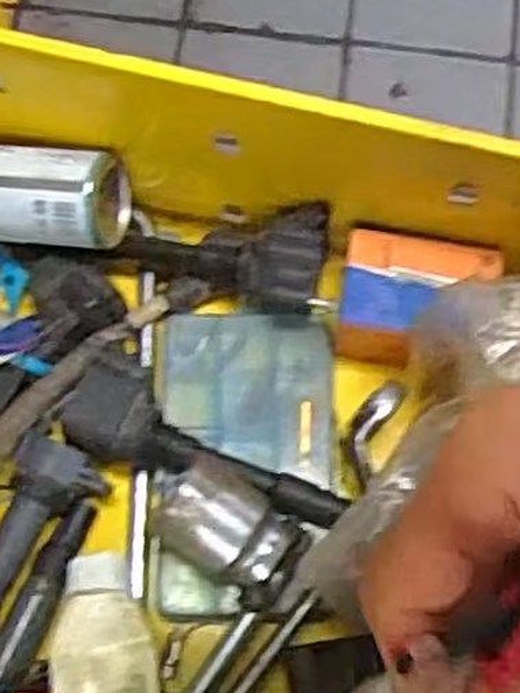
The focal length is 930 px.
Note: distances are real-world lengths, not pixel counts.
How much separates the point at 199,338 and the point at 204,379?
0.024 meters

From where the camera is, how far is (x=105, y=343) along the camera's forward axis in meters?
0.539

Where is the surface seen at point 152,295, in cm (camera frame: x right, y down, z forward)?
(-6.5, -3.1, 57.6)

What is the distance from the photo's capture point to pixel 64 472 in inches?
19.69

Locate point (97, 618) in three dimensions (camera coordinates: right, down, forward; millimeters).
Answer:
(-83, 139, 478)

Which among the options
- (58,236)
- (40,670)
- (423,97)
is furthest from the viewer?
(423,97)

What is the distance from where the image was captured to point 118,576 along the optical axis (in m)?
0.489

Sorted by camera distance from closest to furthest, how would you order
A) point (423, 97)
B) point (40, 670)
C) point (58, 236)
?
point (40, 670) < point (58, 236) < point (423, 97)

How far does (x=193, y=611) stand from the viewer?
0.496 meters

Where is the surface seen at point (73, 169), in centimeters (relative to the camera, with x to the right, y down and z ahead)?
(-10.0, -9.5, 51.5)

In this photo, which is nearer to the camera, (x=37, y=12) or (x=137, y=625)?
(x=137, y=625)

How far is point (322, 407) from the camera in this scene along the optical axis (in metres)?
0.552

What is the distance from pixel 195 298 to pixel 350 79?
415 millimetres

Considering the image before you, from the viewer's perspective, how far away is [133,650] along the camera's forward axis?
1.556 feet

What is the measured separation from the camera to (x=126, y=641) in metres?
0.474

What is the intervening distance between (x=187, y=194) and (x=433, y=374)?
0.197 m

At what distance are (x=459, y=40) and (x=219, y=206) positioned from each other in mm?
445

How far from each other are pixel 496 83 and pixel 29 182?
540 millimetres

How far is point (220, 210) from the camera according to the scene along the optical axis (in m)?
0.582

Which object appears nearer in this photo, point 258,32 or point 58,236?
point 58,236

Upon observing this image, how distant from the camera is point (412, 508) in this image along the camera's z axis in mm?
226

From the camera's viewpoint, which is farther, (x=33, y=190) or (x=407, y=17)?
(x=407, y=17)

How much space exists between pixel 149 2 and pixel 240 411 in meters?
0.525
